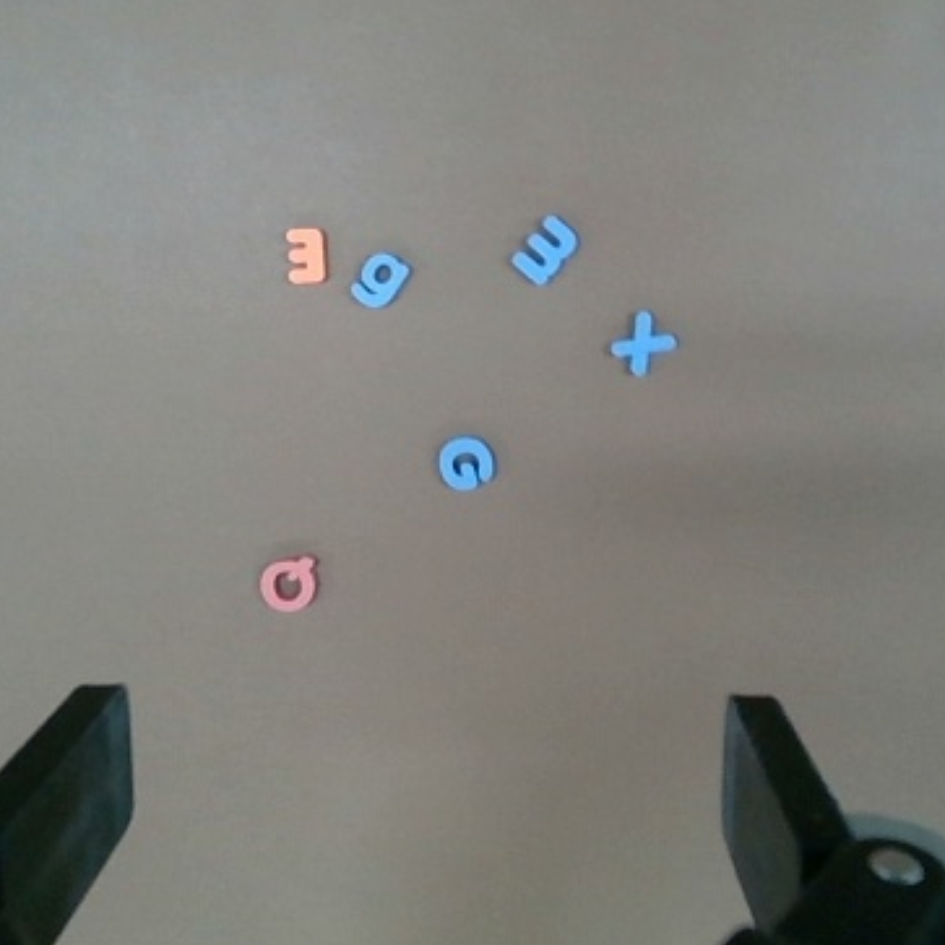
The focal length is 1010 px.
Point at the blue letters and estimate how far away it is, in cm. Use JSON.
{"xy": [545, 251], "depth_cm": 59.2}
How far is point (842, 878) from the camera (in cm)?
10.4
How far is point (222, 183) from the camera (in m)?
0.593
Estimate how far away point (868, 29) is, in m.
0.582
